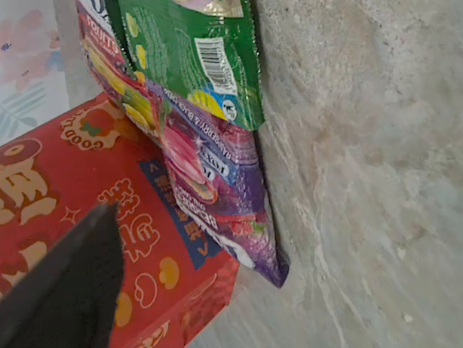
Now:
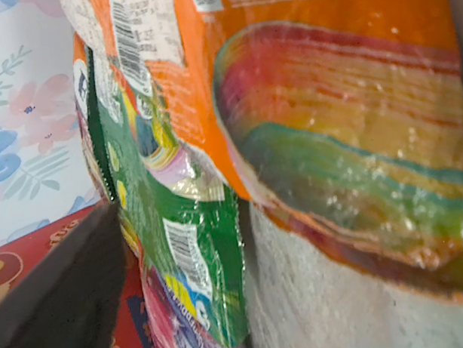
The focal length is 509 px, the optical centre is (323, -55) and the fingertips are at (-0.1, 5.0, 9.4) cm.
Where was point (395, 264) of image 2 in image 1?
out of view
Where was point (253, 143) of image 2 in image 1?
out of view
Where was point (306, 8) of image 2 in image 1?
out of view
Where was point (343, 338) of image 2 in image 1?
[342, 82]
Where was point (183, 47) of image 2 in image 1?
out of view
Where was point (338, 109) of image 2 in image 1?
out of view
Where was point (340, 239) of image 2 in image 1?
out of view
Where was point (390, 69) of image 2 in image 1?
out of view
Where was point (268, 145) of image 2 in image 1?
out of view
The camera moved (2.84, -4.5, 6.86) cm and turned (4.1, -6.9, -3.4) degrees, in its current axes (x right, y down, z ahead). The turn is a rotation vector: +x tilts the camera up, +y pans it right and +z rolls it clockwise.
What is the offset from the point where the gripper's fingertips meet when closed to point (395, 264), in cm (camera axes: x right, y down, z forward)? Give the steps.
Same point in image 1: out of view, so can't triangulate
Depth ≈ 9.8 cm
Right of the camera ≈ 1.4 cm
Down from the camera ≈ 5.8 cm
Offset = (right, down, depth) − fingertips = (1.4, 5.8, 9.8) − (-0.1, 5.0, 9.4) = (1.5, 0.8, 0.4) cm
Between the fingers? yes
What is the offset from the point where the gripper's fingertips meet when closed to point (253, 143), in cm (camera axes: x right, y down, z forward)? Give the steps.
Same point in image 1: out of view, so can't triangulate
Depth ≈ 11.3 cm
Right of the camera ≈ -1.5 cm
Down from the camera ≈ 4.1 cm
Offset = (right, down, depth) − fingertips = (-1.5, 4.1, 11.3) − (-0.1, 5.0, 9.4) = (-1.4, -0.9, 1.9) cm
Between the fingers? no
